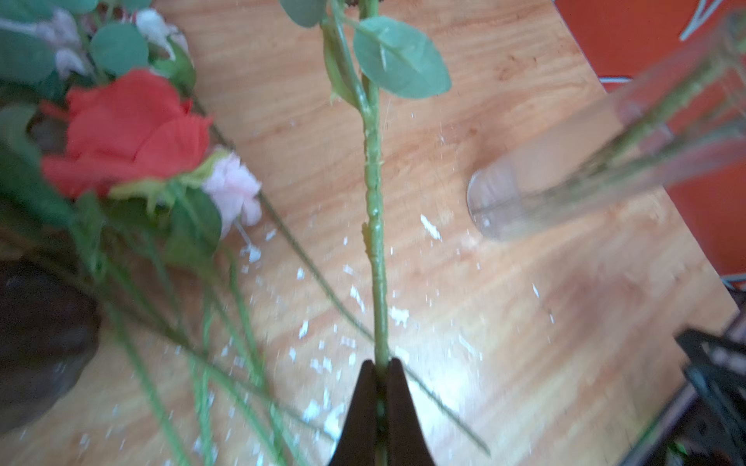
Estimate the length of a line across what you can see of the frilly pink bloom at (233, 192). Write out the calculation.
True size: about 5.5 cm
Edge pixels: (219, 159), (248, 225)
Size in pixels = sqrt((248 - 219)^2 + (225 - 159)^2) = 72 px
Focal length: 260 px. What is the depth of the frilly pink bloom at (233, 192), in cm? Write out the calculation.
Distance = focal length * true size / size in pixels = 260 * 5.5 / 72 = 19.9 cm
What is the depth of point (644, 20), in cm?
40.0
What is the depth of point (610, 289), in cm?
32.3
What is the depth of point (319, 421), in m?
0.216
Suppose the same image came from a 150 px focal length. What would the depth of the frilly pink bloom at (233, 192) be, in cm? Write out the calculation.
Distance = focal length * true size / size in pixels = 150 * 5.5 / 72 = 11.5 cm
